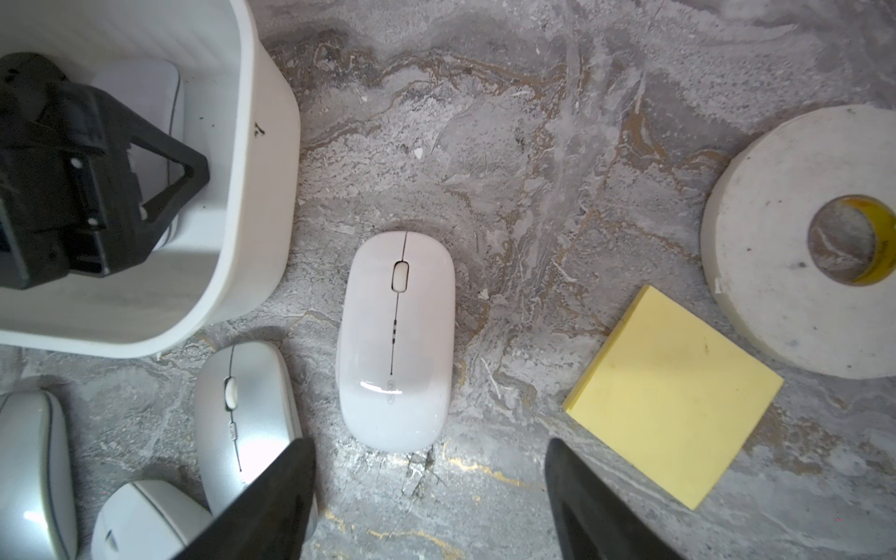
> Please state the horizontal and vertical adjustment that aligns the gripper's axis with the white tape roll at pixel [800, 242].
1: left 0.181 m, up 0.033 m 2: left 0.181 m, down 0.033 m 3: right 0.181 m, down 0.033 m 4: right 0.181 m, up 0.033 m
4
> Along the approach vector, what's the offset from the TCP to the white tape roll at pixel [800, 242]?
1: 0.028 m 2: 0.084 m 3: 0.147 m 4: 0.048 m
2
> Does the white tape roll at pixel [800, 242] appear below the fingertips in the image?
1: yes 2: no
2
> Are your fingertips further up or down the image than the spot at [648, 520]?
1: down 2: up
2
